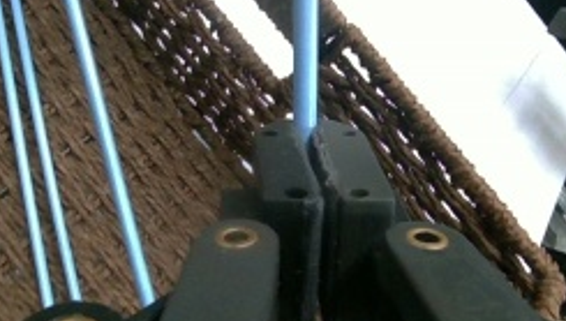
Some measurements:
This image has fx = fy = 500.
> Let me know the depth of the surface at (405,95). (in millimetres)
~223 mm.
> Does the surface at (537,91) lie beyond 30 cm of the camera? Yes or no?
Yes.
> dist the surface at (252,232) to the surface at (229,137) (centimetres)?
~20.7 cm.
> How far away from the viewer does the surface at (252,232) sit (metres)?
~0.080 m.
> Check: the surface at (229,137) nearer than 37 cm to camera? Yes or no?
Yes.
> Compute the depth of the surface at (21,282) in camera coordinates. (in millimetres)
~205 mm.
